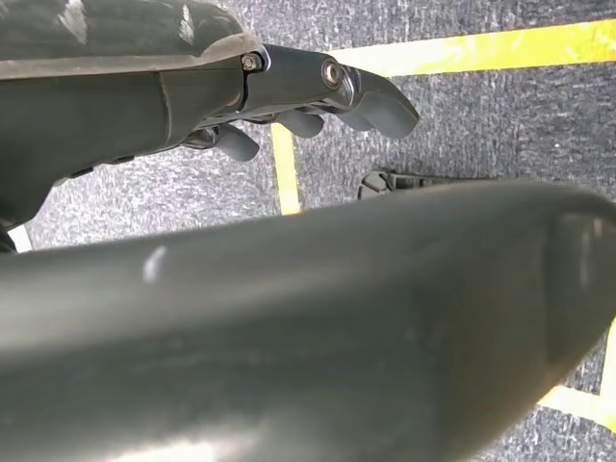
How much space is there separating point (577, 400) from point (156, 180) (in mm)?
938

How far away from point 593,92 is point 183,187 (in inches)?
30.74

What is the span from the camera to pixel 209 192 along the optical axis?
913 millimetres

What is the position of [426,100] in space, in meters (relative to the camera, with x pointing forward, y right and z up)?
(0.634, 0.181, 0.199)

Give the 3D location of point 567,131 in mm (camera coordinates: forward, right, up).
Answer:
(551, 346, 133)

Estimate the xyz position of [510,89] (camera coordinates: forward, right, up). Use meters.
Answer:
(0.574, 0.281, 0.195)

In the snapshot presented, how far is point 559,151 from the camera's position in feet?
1.838

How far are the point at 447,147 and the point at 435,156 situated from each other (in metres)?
0.022

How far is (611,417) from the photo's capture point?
1.962 ft

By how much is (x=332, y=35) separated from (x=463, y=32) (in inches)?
8.26

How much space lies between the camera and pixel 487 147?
0.606 m

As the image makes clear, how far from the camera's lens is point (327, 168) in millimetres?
750

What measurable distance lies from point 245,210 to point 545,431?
2.157ft

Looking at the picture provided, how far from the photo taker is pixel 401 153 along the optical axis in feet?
2.210

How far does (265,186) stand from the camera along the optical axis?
83.1cm

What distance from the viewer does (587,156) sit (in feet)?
1.789

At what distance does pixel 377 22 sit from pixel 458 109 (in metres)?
0.186

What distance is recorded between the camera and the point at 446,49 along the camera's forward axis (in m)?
0.605
